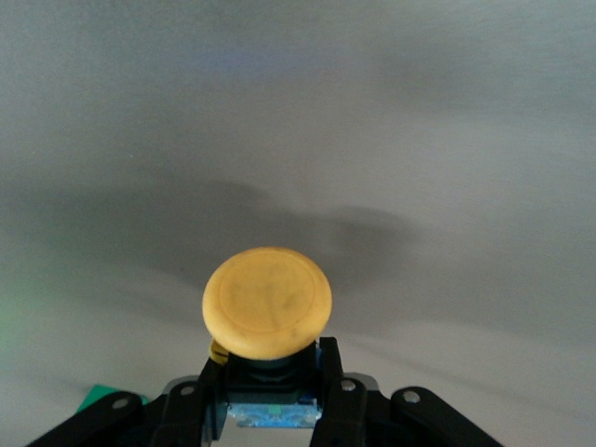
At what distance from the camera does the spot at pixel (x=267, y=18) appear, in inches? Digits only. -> 5.1
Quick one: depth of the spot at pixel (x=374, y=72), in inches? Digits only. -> 5.2
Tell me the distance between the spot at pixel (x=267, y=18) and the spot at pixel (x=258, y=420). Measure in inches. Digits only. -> 5.9
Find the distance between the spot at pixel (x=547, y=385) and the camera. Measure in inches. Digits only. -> 7.9
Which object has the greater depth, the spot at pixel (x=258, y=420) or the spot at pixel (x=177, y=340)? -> spot at pixel (x=177, y=340)
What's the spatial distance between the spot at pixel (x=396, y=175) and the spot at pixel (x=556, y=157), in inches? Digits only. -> 2.3
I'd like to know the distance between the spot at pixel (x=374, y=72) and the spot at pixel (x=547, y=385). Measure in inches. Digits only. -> 7.7
